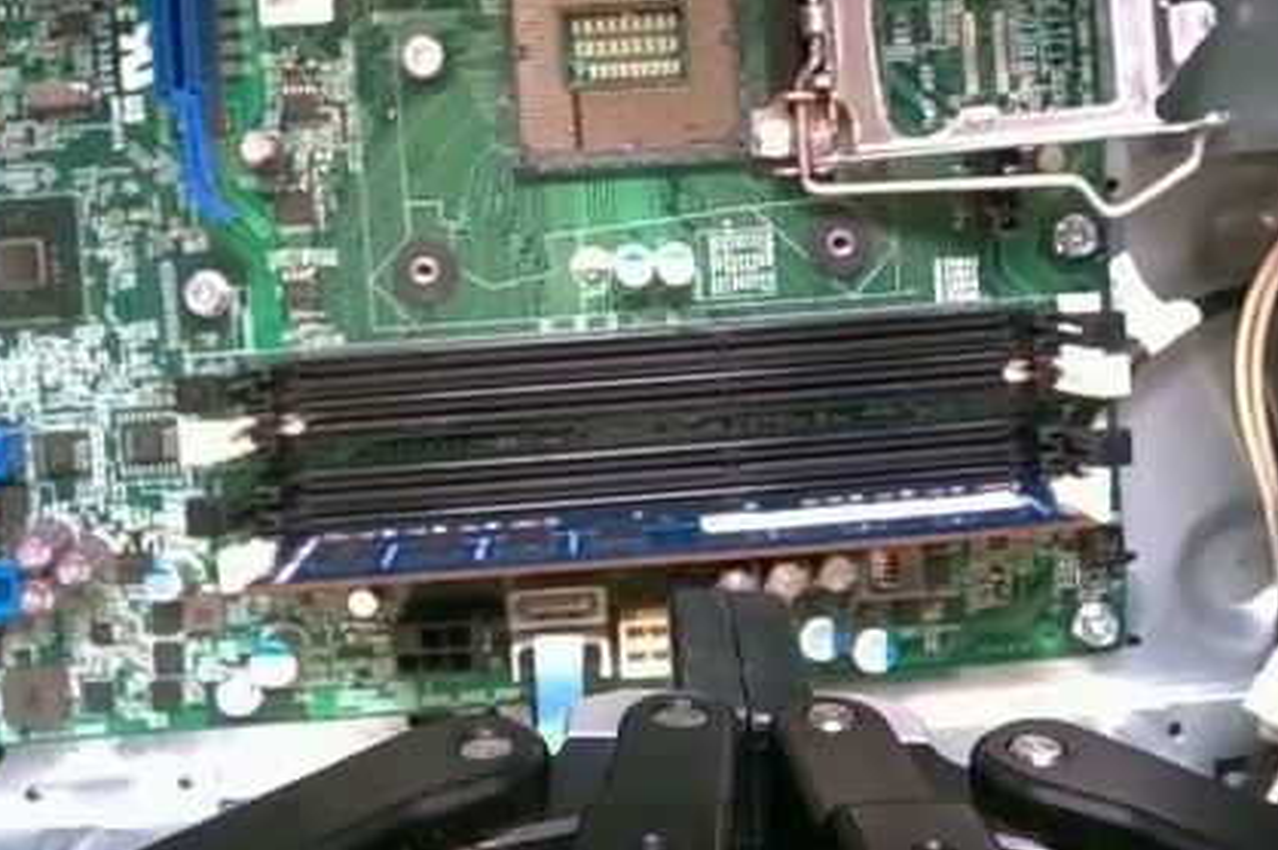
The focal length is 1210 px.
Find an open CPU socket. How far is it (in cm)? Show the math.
Location: (619, 56)
Opposite edges: (514, 54), (734, 43)
Apparent span = √((734 − 514)² + (54 − 43)²) = 220 px
True span ≈ 3.9 cm
Depth = focal length × true span / apparent span = 1210 × 3.9 / 220 = 21.4 cm
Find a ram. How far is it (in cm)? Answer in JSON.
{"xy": [674, 533], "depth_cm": 20.1}
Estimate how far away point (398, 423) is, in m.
0.21
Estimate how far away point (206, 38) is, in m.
0.21
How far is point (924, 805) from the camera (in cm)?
9.8
